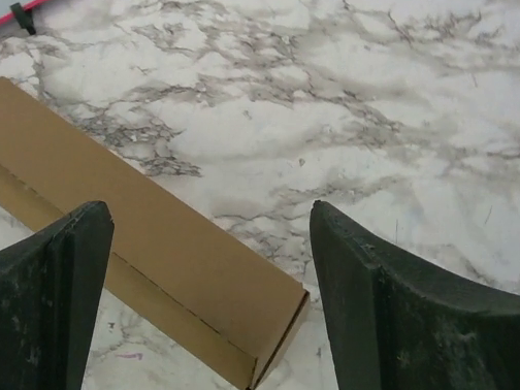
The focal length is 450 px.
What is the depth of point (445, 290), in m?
0.074
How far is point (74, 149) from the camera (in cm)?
28.0
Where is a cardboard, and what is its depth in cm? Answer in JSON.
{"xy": [210, 293], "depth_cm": 21.8}
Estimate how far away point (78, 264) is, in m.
0.117
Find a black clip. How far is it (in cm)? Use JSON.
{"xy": [23, 14], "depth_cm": 55.9}
